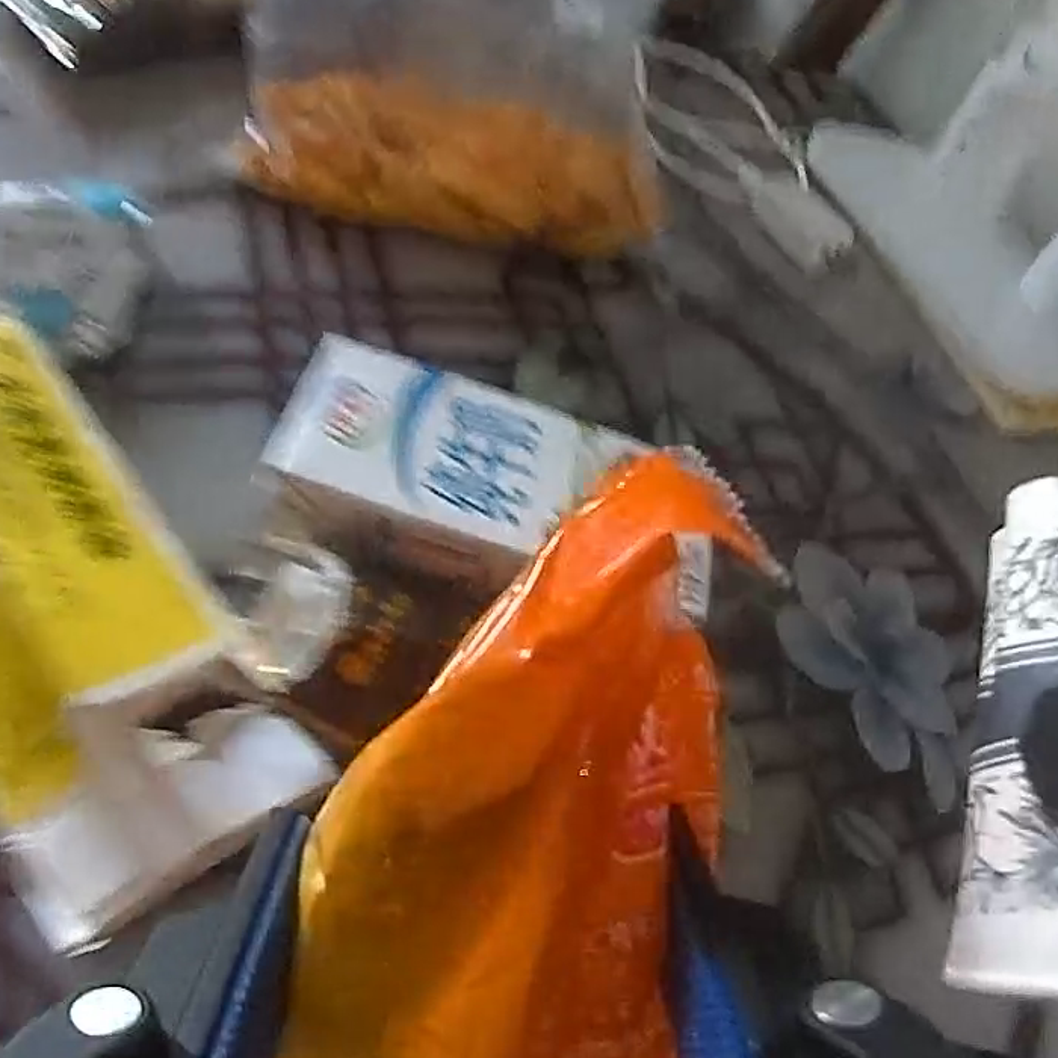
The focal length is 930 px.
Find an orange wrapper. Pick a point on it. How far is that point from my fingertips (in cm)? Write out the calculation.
Where the fingertips would meet: at (477, 839), depth ≈ 13.1 cm
Orange wrapper: at (473, 1016), depth ≈ 9.3 cm
Forward = object depth − fingertip depth = 9.3 − 13.1 = -3.8 cm
Right of the fingertips ≈ 0.0 cm
Down from the fingertips ≈ 1.1 cm
Distance = √(forward² + right² + down²) = √((-3.8)² + 0.0² + 1.1²) = 4.0 cm
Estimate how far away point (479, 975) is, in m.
0.09
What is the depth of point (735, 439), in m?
0.32
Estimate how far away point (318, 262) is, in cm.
31.2
